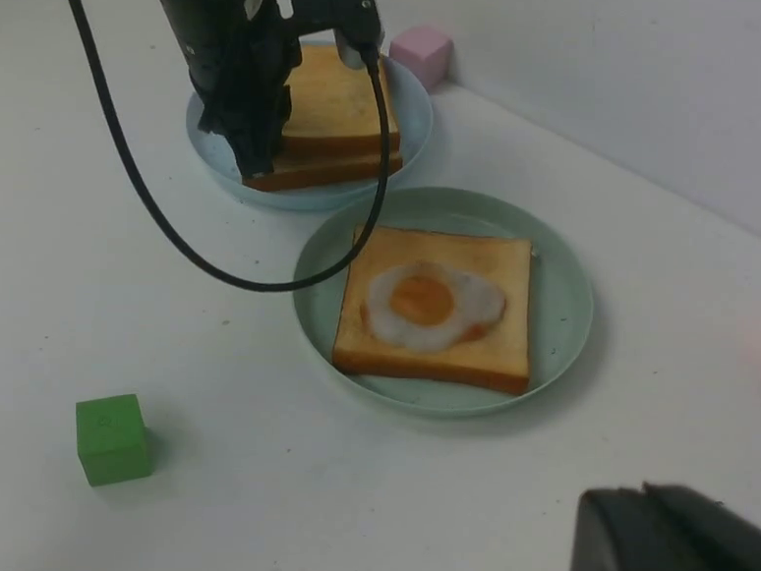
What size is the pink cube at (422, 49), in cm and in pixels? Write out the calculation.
Physical size ≈ 4.6 cm
Edges: (403, 32), (446, 71)
Apparent size = sqrt((446 - 403)^2 + (71 - 32)^2) = 58 px
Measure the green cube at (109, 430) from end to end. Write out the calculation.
Physical size ≈ 4.7 cm
Edges: (103, 399), (119, 481)
Apparent size = sqrt((119 - 103)^2 + (481 - 399)^2) = 84 px
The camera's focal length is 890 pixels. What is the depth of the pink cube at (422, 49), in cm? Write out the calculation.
Distance from the camera = focal length * physical size / apparent size = 890 * 4.6 / 58 = 70.6 cm
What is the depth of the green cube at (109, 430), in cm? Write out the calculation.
Distance from the camera = focal length * physical size / apparent size = 890 * 4.7 / 84 = 49.8 cm
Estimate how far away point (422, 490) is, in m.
0.50
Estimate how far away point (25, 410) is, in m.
0.54
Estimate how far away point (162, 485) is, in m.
0.51
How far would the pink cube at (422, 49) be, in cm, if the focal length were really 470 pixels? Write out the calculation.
Distance from the camera = focal length * physical size / apparent size = 470 * 4.6 / 58 = 37.3 cm
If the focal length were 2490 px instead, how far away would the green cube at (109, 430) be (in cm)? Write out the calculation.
Distance from the camera = focal length * physical size / apparent size = 2490 * 4.7 / 84 = 139.3 cm
